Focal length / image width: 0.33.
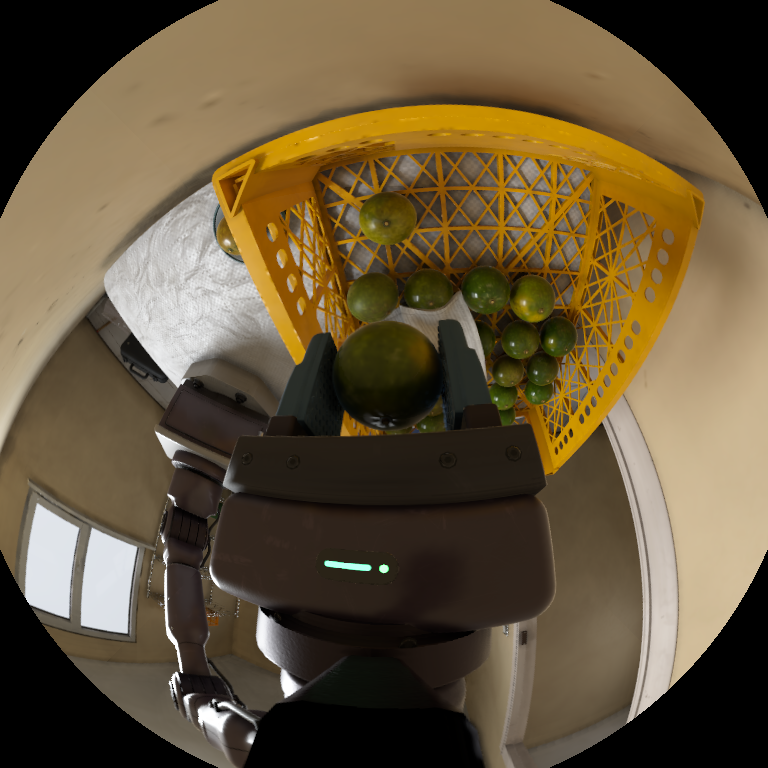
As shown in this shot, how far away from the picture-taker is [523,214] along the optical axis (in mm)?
211

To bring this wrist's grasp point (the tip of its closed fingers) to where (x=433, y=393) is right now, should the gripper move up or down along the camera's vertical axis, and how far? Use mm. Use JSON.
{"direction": "down", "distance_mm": 20}

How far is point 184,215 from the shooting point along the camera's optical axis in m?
0.205

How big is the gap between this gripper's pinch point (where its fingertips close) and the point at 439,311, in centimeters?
15.8

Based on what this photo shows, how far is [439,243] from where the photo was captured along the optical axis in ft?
0.835

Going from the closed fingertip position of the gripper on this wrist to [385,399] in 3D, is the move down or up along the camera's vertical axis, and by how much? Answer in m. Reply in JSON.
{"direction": "down", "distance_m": 0.022}

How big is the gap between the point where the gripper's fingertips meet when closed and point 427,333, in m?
0.171

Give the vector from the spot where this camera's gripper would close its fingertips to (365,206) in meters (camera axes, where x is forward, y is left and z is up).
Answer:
(0.062, 0.020, 0.148)

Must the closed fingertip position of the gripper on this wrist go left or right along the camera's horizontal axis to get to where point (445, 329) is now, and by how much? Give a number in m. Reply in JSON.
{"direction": "right", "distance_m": 0.025}

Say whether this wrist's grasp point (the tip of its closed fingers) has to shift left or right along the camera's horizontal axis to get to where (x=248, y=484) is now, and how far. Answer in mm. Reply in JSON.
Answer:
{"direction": "left", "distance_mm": 43}

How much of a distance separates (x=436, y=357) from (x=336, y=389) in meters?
0.046

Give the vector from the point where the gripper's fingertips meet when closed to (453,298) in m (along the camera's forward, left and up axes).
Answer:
(0.130, -0.074, 0.079)

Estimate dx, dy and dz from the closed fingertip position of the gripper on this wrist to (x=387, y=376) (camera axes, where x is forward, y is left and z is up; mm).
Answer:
(-36, 1, -13)

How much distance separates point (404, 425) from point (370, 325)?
46mm

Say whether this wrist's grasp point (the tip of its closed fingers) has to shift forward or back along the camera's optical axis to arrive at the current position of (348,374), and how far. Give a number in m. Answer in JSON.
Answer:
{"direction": "back", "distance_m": 0.031}

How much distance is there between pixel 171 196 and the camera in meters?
0.189

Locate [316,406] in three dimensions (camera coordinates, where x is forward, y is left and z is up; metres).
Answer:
(0.097, 0.027, -0.009)

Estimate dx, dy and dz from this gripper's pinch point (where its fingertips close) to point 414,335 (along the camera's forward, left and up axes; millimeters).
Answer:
(-28, -10, 4)

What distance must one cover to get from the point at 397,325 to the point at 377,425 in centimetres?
4.4

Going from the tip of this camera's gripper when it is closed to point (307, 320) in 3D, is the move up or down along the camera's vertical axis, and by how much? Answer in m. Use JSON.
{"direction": "up", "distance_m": 0.037}
